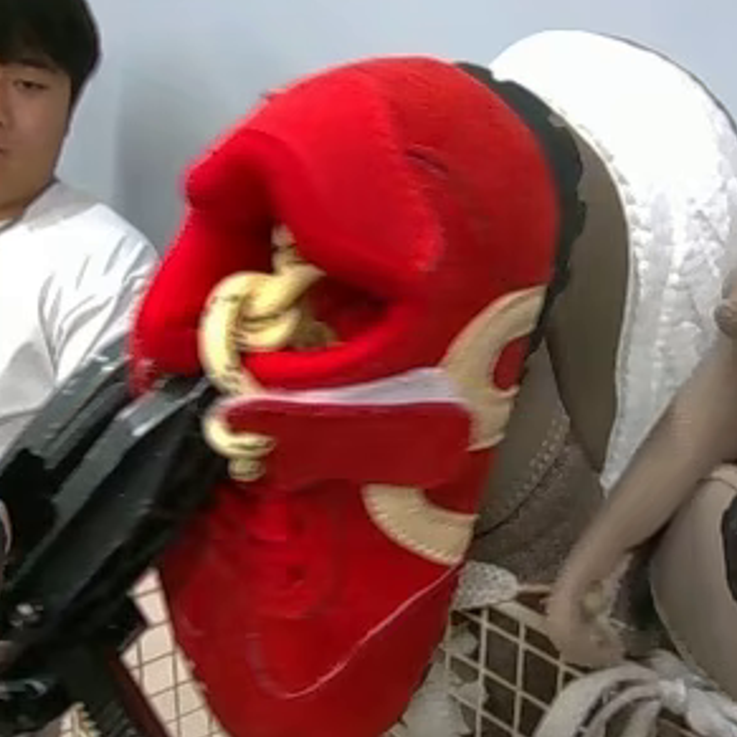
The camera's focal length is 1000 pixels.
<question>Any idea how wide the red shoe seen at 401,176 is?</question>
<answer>Around 6.9 cm, I'd say.</answer>
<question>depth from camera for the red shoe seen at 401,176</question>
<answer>About 15.1 cm from the camera.</answer>
